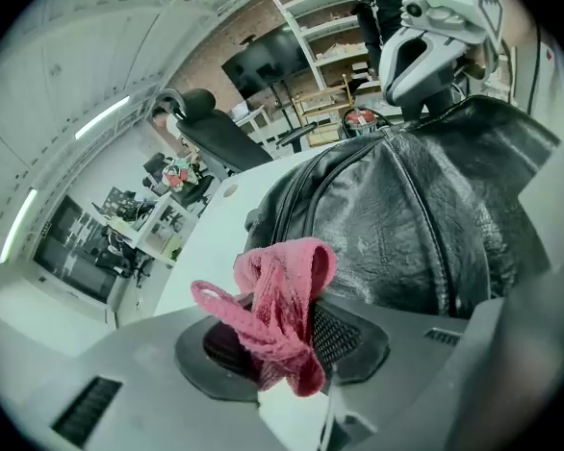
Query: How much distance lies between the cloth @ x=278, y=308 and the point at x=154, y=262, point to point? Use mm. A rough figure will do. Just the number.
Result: 3372
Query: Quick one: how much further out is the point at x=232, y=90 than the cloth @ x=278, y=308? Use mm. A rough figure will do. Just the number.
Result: 2042
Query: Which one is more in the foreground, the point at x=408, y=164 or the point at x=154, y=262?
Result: point at x=408, y=164
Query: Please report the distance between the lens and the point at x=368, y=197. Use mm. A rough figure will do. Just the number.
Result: 143
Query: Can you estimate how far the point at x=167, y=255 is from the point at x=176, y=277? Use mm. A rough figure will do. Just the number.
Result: 2155
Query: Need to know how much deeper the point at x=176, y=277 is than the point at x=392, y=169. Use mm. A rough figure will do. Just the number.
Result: 184
